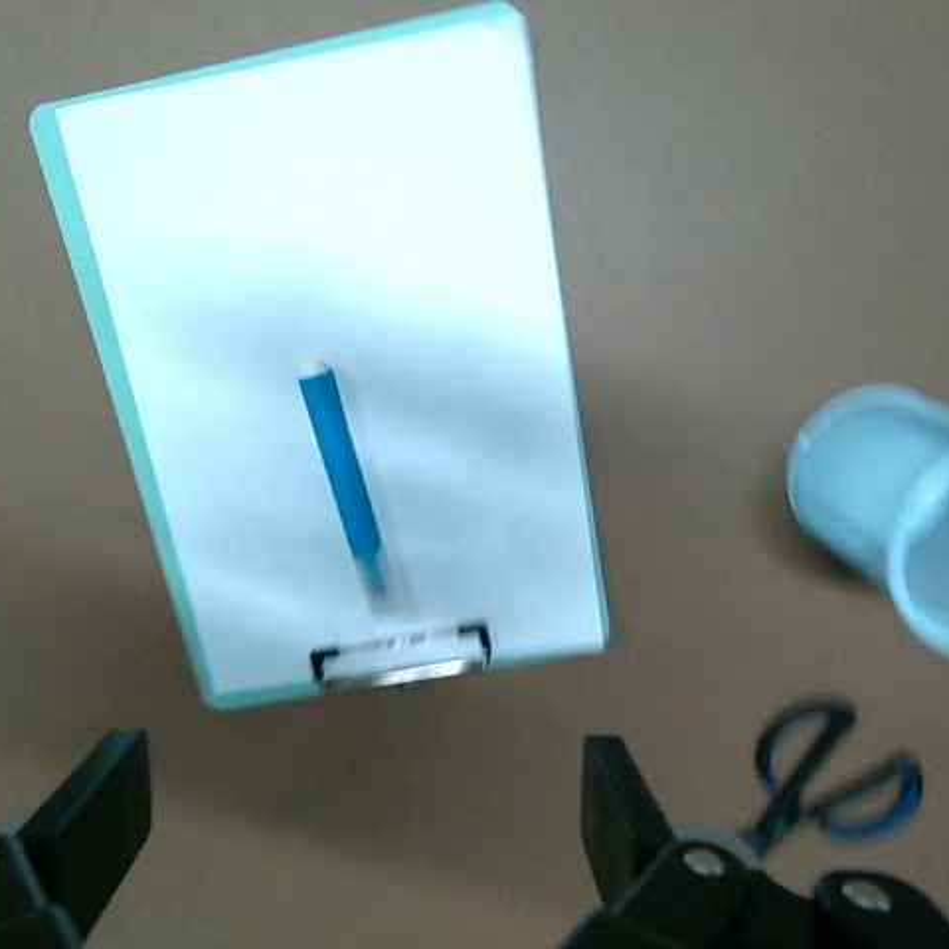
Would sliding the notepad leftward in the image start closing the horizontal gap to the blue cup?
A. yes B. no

B.

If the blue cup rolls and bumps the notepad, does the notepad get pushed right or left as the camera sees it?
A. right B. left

B.

